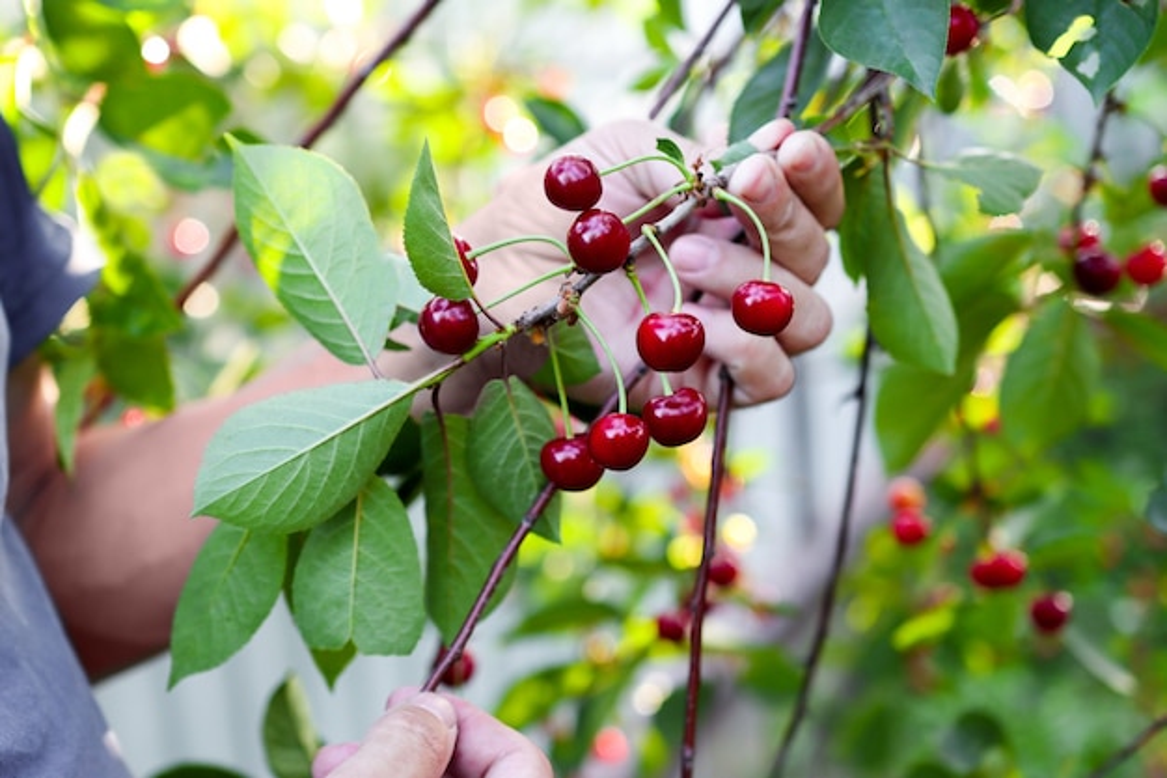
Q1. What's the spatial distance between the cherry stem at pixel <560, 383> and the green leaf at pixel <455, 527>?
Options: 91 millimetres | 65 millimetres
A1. 65 millimetres

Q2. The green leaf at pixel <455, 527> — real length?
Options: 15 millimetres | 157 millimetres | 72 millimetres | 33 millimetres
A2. 72 millimetres

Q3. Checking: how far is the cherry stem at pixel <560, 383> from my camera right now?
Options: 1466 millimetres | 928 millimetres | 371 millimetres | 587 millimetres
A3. 587 millimetres

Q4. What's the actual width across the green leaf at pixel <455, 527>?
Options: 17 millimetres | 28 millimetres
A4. 28 millimetres

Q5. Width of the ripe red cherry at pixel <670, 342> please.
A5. 19 millimetres

